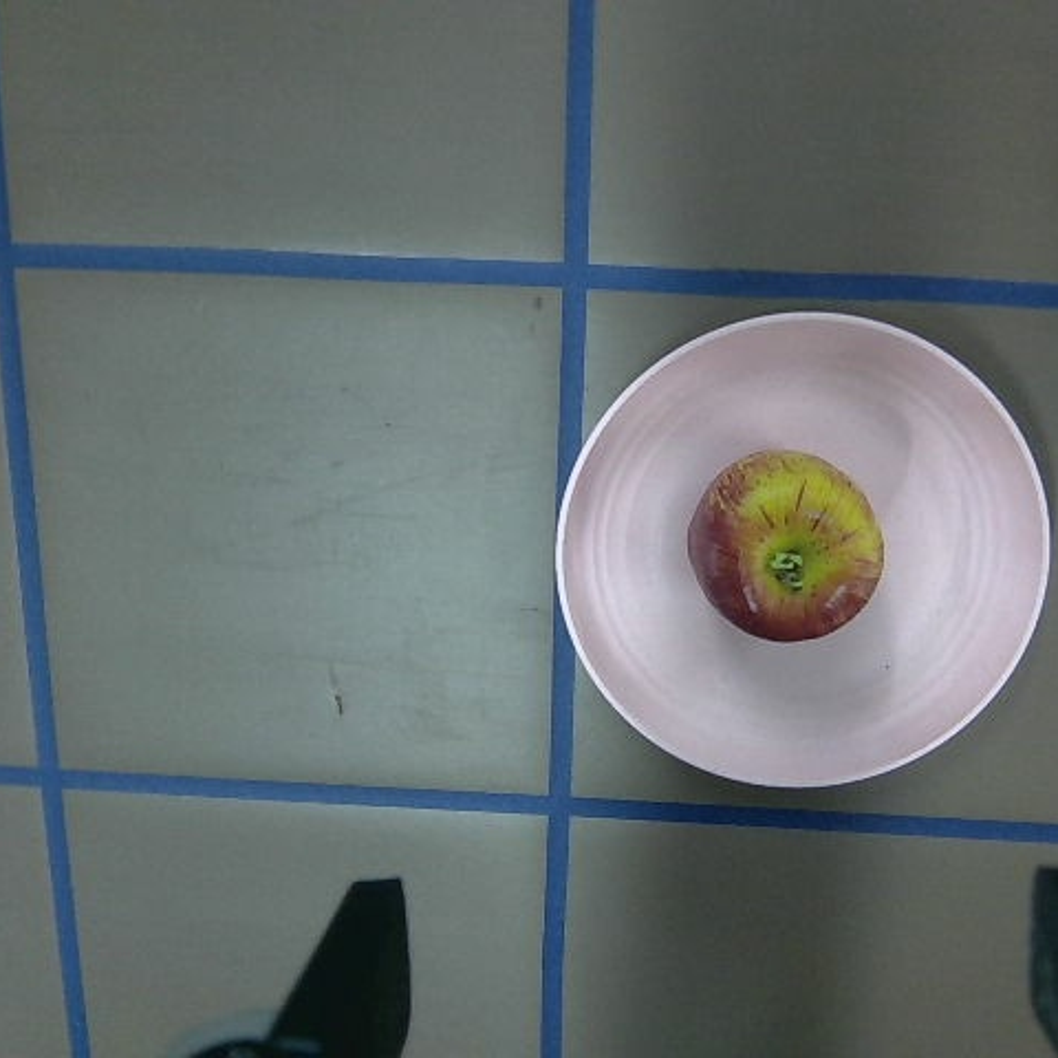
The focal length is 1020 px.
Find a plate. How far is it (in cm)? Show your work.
Location: (843, 706)
Edges: (556, 549), (1048, 549)
Apparent size = 1048 - 556 = 492 px
True size: about 19.8 cm
Distance from the camera = focal length * true size / apparent size = 1020 * 19.8 / 492 = 41.0 cm
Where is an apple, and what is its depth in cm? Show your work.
Location: (785, 530)
Edges: (717, 478), (854, 615)
Apparent size = sqrt((854 - 717)^2 + (615 - 478)^2) = 194 px
True size: about 7.1 cm
Distance from the camera = focal length * true size / apparent size = 1020 * 7.1 / 194 = 37.3 cm
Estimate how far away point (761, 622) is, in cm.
37.2
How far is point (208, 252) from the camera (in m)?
0.420
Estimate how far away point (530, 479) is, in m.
0.437
